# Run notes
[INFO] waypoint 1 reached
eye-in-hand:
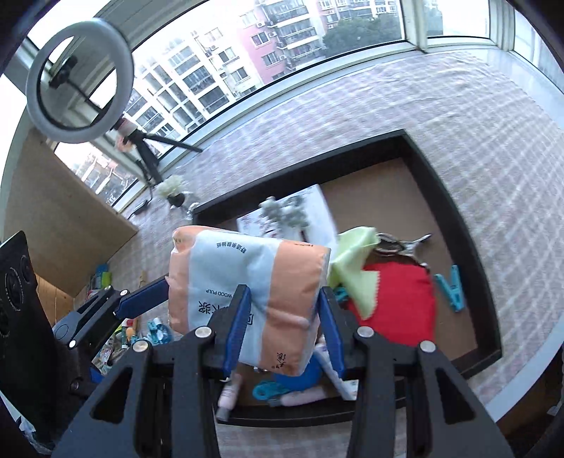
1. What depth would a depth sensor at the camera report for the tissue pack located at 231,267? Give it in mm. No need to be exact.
125
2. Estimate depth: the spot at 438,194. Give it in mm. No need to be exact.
212
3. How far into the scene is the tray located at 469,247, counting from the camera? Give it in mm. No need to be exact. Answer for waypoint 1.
171
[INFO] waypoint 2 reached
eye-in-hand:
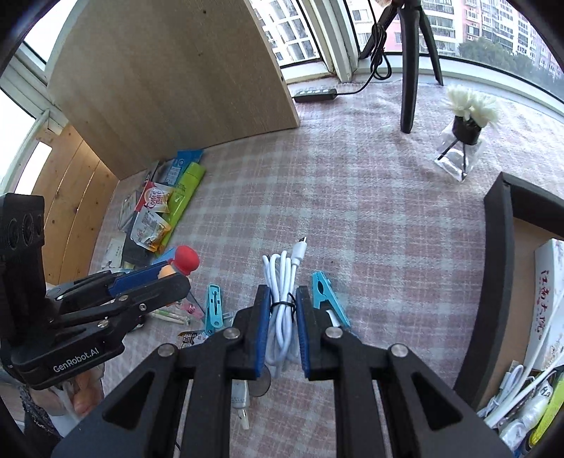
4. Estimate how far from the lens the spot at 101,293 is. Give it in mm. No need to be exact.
123
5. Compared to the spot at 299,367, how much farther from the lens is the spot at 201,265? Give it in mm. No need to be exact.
83
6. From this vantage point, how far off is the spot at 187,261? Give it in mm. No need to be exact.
140
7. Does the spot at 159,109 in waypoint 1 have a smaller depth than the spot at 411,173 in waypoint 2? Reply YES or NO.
NO
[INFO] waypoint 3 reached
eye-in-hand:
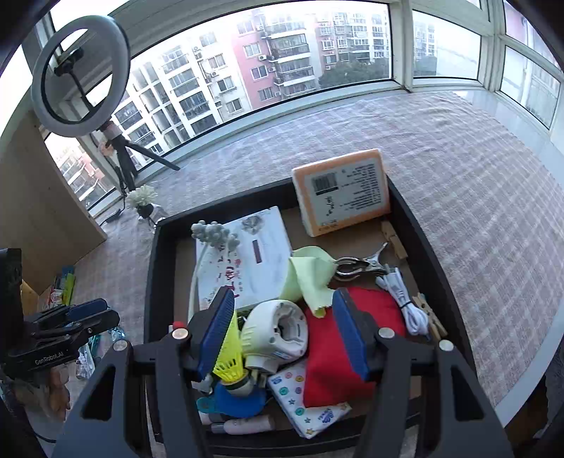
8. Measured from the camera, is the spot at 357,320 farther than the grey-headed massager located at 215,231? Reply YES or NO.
NO
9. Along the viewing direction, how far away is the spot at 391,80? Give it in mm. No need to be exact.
509
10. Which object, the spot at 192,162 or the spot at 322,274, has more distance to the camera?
spot at 192,162
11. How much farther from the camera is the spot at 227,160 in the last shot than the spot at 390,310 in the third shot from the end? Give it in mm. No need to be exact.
251
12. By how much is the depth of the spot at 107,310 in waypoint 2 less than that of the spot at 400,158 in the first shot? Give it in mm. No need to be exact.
200
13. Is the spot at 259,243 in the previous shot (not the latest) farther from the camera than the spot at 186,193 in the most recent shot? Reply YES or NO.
NO
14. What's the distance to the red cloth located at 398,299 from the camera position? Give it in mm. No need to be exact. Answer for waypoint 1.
189
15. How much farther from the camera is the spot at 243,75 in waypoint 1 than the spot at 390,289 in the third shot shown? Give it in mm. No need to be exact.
211
